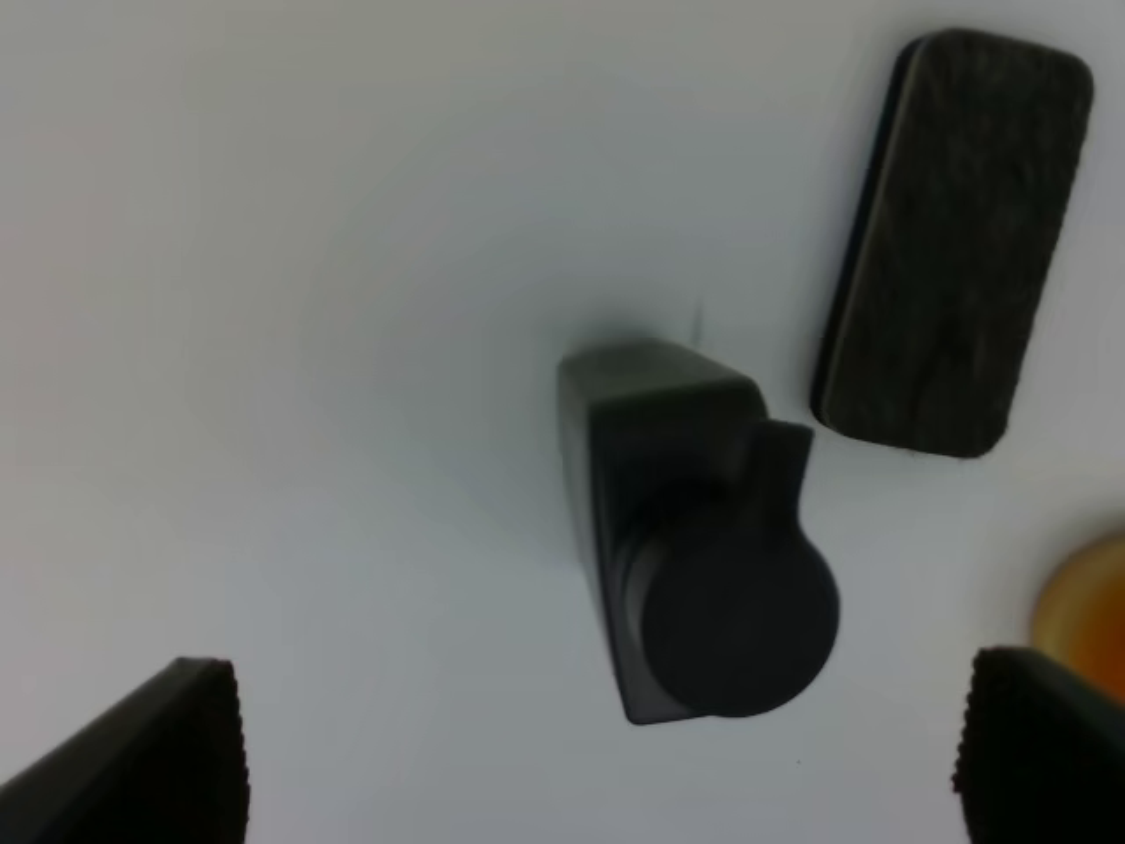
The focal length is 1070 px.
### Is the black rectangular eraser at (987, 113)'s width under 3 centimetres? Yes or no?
no

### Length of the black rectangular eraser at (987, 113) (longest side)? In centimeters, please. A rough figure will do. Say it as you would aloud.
eleven centimetres

